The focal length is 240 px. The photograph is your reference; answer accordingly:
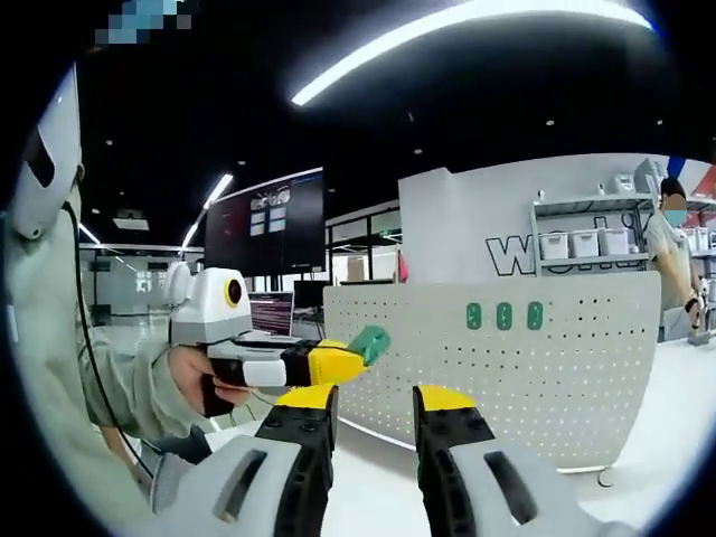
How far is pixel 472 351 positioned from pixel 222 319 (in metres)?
0.359

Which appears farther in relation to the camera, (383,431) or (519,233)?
(519,233)

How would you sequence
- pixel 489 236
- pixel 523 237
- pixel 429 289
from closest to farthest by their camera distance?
pixel 429 289 → pixel 523 237 → pixel 489 236

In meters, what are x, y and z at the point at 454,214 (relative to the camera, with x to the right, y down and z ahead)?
(1.000, -0.737, 2.684)

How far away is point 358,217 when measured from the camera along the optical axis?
14.791ft

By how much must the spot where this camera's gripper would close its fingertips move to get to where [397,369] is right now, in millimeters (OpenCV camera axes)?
(40, 134, 320)

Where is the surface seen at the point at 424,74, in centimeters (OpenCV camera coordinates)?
(44.0, -168.8, 142.0)

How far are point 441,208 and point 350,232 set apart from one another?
2.320 m

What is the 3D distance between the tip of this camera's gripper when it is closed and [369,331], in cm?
5.9

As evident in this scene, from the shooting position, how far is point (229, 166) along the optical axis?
99.33 inches

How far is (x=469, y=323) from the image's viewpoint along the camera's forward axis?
1.183 ft

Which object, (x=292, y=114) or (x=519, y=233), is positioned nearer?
(x=292, y=114)

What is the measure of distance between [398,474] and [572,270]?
2.734m

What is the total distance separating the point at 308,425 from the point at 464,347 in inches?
13.90

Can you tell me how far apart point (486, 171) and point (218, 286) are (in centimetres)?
315.6

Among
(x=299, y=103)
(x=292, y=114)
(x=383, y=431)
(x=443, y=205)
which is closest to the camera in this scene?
(x=383, y=431)

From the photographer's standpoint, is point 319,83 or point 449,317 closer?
point 449,317

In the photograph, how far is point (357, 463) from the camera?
372 mm

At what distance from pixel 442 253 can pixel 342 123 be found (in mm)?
1874

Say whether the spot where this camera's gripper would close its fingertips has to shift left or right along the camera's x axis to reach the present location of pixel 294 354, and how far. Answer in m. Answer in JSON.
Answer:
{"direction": "left", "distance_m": 0.068}

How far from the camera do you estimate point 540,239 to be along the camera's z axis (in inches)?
67.41

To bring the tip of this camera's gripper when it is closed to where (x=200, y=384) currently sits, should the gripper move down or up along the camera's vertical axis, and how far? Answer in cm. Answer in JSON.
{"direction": "down", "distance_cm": 4.3}

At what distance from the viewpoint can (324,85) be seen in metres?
1.268

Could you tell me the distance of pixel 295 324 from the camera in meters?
2.673

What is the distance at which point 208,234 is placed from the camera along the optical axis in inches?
32.30

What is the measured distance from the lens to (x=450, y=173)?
2815mm

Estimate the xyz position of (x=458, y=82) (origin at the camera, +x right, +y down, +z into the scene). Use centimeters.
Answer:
(75.2, -168.8, 145.5)
